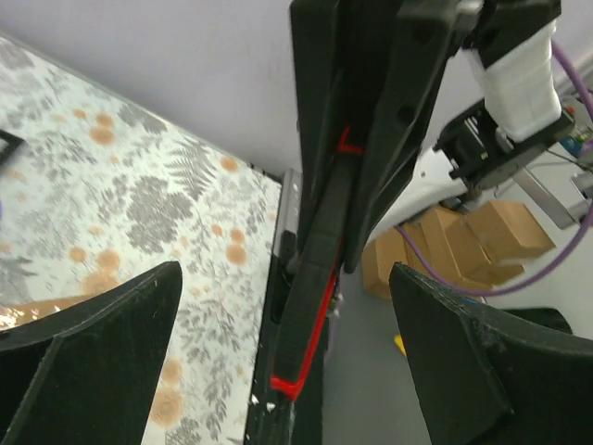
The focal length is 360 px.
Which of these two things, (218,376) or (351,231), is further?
(218,376)

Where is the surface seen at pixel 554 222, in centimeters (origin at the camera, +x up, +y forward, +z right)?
(0.6, 74.4, 54.9)

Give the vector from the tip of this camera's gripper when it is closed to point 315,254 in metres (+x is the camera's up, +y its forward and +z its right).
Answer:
(0.004, 0.026, 0.014)

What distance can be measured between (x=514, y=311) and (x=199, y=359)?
2330mm

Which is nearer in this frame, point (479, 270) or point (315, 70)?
point (315, 70)

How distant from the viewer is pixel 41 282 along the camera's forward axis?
1.438 feet

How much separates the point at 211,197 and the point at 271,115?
0.709 ft

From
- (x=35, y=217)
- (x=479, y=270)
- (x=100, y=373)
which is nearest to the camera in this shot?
(x=100, y=373)

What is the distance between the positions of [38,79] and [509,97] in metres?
0.699

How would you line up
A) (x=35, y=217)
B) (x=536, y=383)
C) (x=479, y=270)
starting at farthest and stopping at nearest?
(x=479, y=270) → (x=35, y=217) → (x=536, y=383)

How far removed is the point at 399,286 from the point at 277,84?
63.3 cm

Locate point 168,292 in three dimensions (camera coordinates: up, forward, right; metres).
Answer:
(-0.024, 0.132, -0.044)

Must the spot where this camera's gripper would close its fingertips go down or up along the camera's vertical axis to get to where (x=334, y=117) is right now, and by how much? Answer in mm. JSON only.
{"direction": "up", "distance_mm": 72}

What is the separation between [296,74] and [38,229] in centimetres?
45.4

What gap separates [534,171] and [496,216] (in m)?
0.314

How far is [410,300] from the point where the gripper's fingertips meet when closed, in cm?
5.0

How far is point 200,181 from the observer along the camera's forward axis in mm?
680

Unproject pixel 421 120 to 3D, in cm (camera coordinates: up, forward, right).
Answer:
(5.4, 18.8, 6.8)

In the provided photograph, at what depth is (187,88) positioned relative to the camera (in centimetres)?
70.9

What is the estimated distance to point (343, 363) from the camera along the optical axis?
620mm

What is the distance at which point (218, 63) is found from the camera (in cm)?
67.1

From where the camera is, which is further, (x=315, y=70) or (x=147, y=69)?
(x=147, y=69)

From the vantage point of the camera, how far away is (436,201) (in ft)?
1.596

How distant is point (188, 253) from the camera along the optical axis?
57.6cm

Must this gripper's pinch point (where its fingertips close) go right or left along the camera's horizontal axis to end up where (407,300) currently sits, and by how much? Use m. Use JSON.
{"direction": "right", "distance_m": 0.043}

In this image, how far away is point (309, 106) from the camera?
0.175 m

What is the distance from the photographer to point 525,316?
2.139 metres
